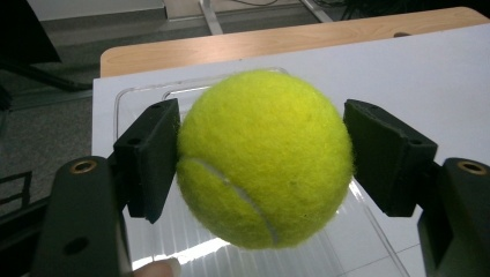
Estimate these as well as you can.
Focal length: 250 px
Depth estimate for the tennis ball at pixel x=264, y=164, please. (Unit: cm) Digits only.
8.1
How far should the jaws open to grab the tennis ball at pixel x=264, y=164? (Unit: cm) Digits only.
6.6
